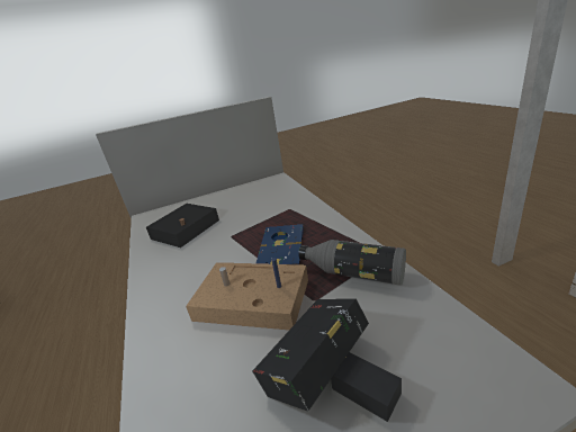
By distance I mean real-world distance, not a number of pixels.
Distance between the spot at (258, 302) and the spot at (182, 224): 15.4 inches
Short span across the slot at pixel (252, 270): 1.1 inches
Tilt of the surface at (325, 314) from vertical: 65°
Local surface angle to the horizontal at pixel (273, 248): 0°
